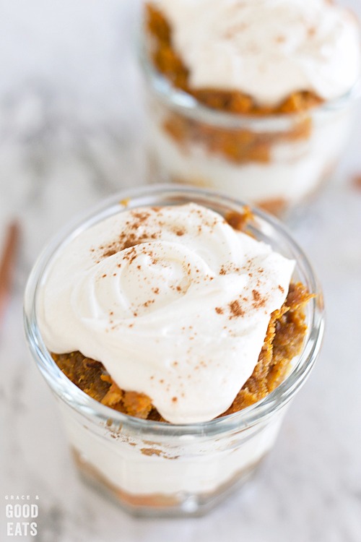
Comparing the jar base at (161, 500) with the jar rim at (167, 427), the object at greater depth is the jar base.
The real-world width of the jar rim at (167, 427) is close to 8.8 cm.
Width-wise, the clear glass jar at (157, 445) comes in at 7.3 cm.
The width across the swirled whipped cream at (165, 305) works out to 6.4 cm.
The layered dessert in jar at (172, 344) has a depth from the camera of 29.0 cm.
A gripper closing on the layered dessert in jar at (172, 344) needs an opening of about 8.2 cm.
